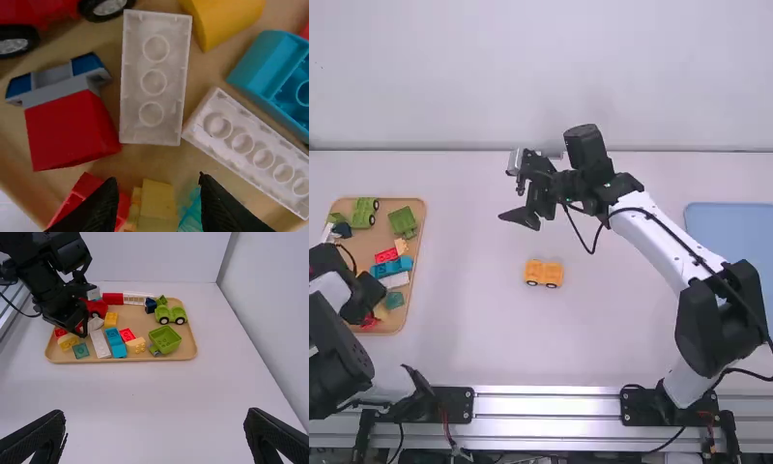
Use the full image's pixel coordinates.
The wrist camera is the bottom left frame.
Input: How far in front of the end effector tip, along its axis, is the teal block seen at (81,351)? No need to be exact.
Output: 35 cm
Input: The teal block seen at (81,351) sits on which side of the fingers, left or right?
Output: Left
